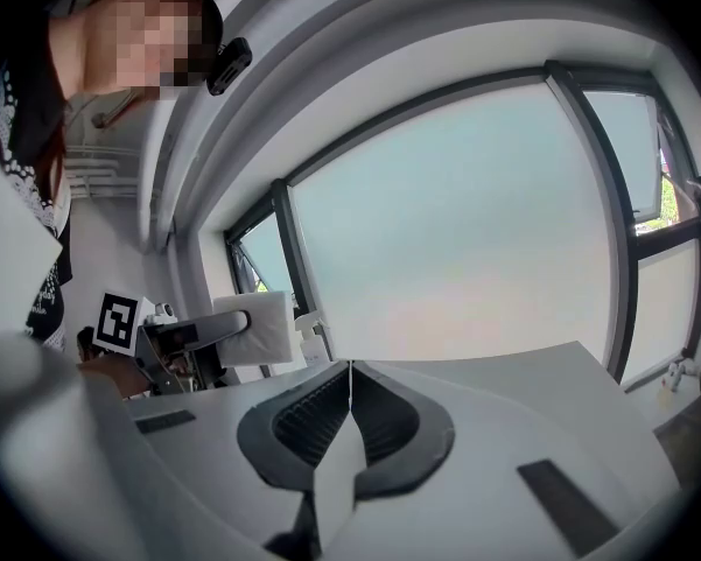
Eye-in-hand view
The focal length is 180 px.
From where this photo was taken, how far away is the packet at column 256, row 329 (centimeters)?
roughly 19.0 cm
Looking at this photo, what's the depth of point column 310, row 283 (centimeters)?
roughly 108.4 cm
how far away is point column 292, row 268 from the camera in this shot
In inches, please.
roughly 41.3 in
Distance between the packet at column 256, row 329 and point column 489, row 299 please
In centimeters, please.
roughly 84.3 cm
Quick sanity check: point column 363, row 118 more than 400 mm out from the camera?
yes
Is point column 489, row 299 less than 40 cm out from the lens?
no
